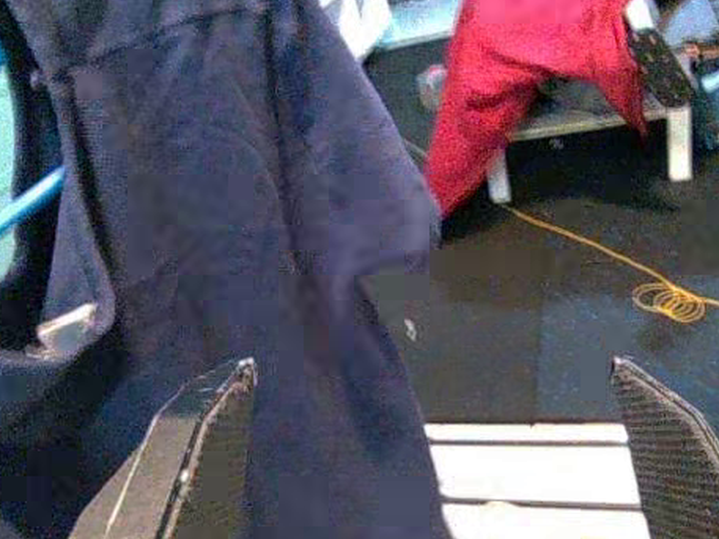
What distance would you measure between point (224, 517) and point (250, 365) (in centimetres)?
2.9

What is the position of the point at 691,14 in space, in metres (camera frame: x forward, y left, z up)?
(1.248, -0.656, 0.502)

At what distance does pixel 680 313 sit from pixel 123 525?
4.031ft

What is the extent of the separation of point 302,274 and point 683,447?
0.279 meters

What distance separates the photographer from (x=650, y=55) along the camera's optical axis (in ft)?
3.957

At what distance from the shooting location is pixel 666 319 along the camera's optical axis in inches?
44.58

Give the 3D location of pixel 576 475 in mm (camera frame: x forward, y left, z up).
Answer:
(950, -333, -315)

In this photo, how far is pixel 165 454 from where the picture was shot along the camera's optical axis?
0.274 ft

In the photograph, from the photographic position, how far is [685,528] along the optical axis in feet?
0.279

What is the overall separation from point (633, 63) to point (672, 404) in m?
1.304

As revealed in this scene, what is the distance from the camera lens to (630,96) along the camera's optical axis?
4.142 ft

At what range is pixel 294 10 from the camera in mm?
295

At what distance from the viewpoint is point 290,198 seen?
33.7 cm

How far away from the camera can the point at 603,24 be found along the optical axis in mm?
1249

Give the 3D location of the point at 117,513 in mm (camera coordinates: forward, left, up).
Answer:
(76, 29, -29)

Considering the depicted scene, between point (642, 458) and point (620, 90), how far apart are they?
1308 millimetres

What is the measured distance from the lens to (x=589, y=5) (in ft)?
4.210
